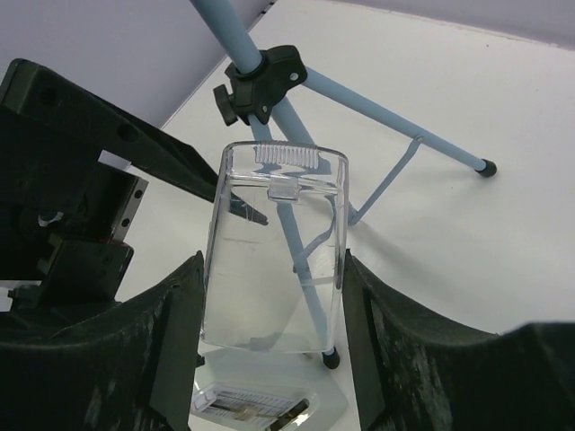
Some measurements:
Report the depth value at point <480, 64>.
roughly 20.0 inches
Nearer to camera: point <85, 221>, or point <428, 32>?
point <85, 221>
How far away does point <148, 274> sit from the point where this was shot?
roughly 23.9 inches
need distance point <369, 137> to point <38, 57>
roughly 23.1 inches
